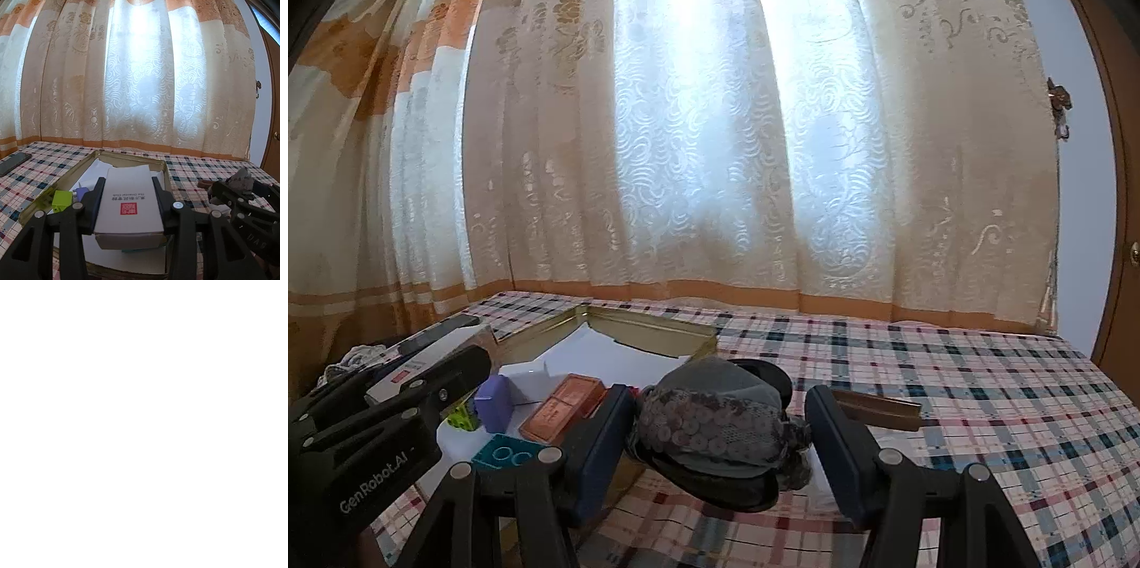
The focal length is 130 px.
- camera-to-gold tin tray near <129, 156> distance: 357 mm
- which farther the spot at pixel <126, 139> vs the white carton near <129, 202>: the spot at pixel <126, 139>
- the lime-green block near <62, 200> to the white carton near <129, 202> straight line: 145 mm
